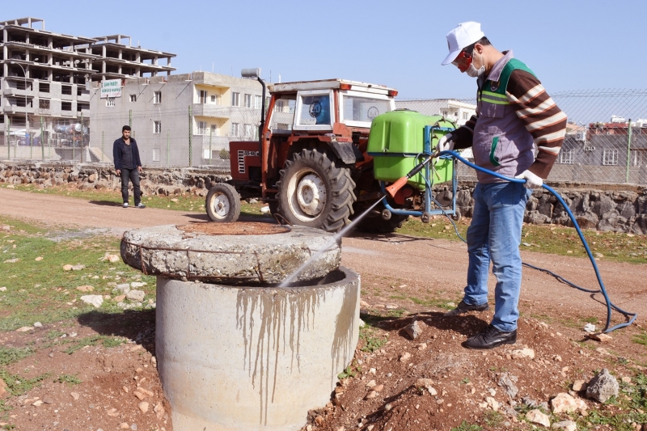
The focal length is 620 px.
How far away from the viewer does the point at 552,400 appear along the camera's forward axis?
3303mm

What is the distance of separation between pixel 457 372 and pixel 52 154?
90.6 feet

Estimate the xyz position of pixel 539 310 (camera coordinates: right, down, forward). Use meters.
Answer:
(1.83, 0.81, 5.26)

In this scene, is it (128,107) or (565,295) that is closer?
(565,295)

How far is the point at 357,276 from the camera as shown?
4234 mm

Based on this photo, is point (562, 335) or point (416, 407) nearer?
point (416, 407)

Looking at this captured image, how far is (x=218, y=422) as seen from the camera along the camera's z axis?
3803mm

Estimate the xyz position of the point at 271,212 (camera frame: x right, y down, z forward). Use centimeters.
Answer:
(-91, -6, 1091)

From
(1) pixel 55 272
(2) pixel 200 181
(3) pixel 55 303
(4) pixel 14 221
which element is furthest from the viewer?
(2) pixel 200 181

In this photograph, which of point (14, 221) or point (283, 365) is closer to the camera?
point (283, 365)

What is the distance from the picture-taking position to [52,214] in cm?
1165

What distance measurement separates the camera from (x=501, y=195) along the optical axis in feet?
12.4

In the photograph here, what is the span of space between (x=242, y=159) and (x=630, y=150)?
6.65m

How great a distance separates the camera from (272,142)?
34.3ft

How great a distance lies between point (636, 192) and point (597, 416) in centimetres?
792

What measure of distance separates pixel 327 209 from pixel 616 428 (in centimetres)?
634

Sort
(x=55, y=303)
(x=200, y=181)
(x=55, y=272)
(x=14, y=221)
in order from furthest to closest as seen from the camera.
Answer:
(x=200, y=181), (x=14, y=221), (x=55, y=272), (x=55, y=303)

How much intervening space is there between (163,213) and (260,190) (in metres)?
2.56

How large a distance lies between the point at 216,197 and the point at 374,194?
9.98 ft

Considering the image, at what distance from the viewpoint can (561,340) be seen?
3961 millimetres

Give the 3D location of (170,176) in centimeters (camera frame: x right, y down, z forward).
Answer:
(-415, -105, 1691)

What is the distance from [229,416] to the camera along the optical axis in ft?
12.4

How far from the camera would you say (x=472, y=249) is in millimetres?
4289
